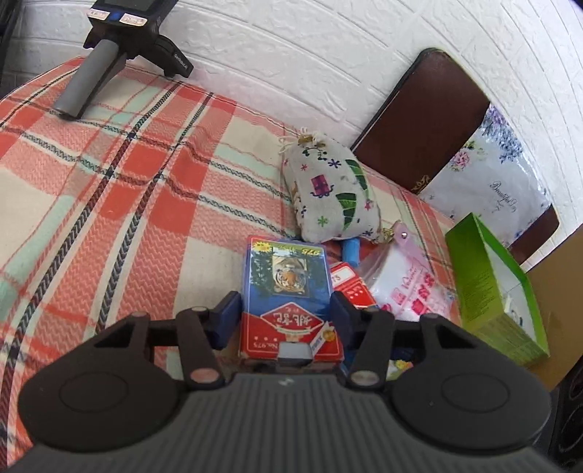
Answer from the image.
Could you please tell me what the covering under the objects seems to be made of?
Woven fabric
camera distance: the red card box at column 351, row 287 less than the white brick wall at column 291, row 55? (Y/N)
Y
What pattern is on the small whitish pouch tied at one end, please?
Colourful printed plants or flowers
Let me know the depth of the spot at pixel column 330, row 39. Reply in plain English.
Somewhere near 12.1 in.
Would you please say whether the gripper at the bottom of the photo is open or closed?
Open, with its fingers apart
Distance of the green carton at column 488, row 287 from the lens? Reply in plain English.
11.1 in.
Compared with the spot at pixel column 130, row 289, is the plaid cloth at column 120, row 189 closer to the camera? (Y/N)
N
